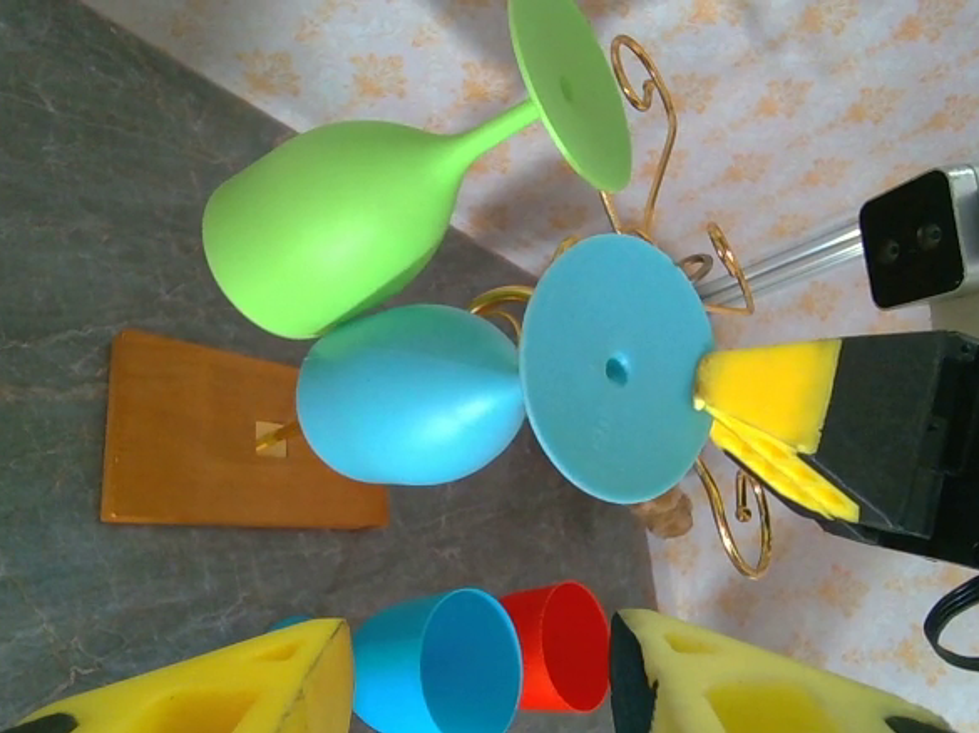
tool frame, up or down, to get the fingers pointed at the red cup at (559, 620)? down
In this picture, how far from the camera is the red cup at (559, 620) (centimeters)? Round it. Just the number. 46
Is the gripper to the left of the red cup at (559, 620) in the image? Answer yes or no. Yes
